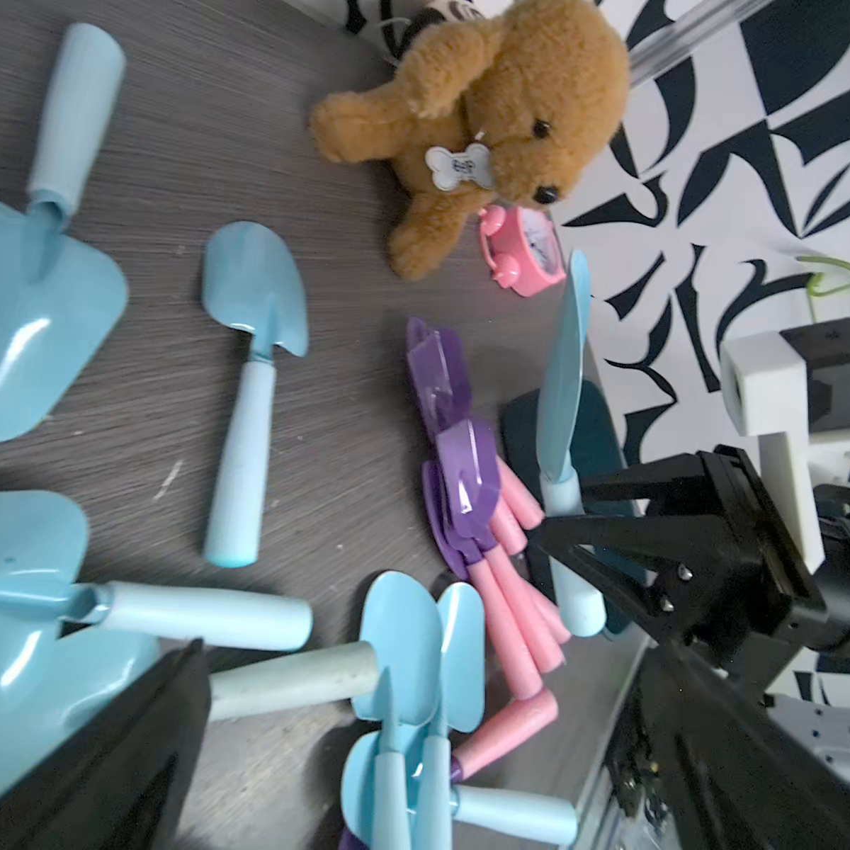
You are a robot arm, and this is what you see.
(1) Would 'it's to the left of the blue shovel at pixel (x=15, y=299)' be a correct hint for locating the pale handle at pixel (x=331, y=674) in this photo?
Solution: No
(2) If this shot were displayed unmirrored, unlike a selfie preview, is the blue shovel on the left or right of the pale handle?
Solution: Left
